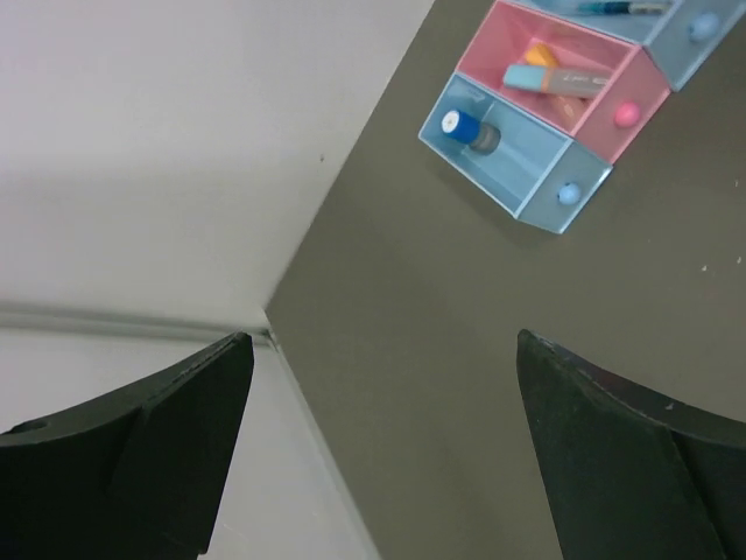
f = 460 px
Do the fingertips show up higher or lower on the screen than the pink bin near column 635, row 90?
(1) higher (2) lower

(2)

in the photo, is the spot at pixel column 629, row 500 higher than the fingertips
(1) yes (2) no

(2)

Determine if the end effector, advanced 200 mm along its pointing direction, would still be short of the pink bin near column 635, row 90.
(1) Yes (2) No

(1)

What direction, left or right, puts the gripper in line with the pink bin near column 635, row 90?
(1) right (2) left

(1)

